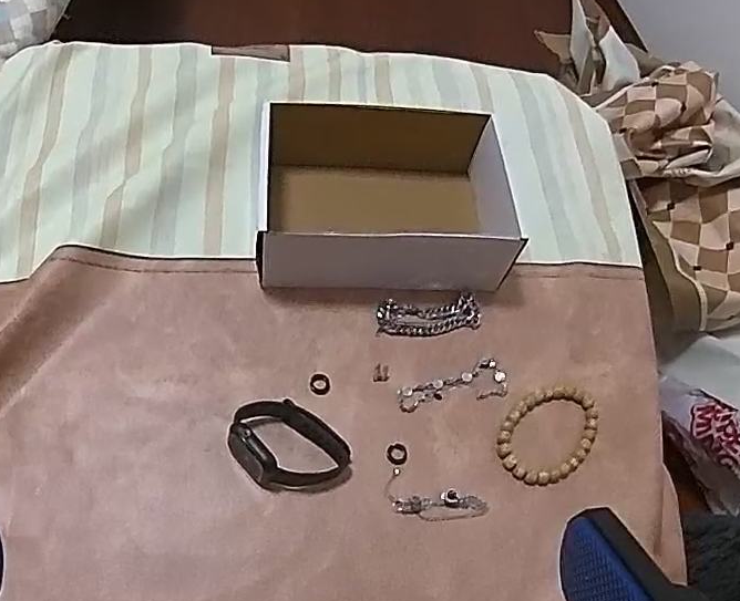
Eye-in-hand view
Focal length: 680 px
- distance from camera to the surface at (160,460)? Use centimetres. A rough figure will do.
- 41 cm
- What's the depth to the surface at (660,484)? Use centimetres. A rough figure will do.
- 46 cm
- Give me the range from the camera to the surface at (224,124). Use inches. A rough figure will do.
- 21 in
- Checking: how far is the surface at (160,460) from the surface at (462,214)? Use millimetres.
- 301 mm
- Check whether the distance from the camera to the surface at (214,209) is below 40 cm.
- no
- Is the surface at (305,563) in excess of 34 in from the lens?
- no
